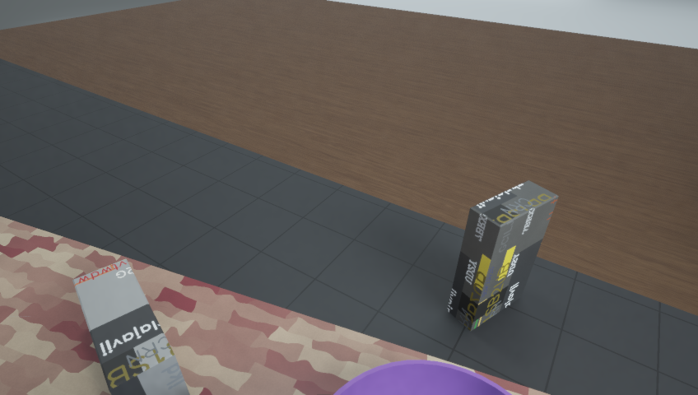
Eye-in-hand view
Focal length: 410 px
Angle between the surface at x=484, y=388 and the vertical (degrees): 6
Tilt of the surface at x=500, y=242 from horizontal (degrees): 90
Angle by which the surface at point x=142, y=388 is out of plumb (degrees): 0
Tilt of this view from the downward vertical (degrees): 55
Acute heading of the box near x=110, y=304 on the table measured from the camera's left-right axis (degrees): 51
